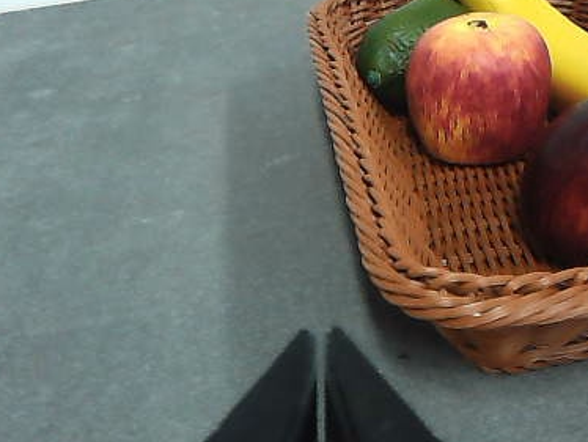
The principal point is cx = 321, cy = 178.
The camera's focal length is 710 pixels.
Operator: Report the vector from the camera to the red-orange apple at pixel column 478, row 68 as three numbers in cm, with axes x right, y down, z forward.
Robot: (7.0, -5.0, 32.0)
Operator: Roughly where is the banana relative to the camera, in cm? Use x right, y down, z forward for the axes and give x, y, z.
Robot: (13.0, -5.5, 35.1)
